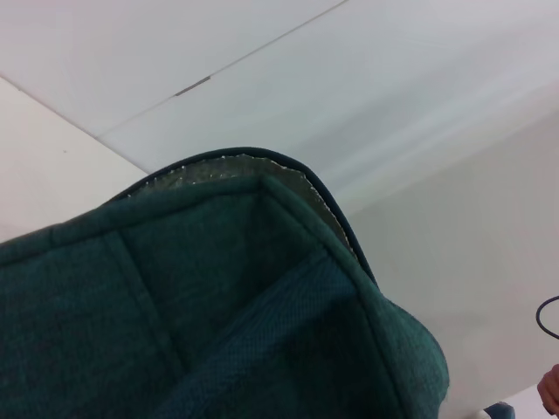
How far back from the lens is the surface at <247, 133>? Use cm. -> About 74.0 centimetres from the camera.
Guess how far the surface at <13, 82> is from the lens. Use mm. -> 450 millimetres from the camera.
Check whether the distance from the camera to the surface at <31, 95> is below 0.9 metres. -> Yes.
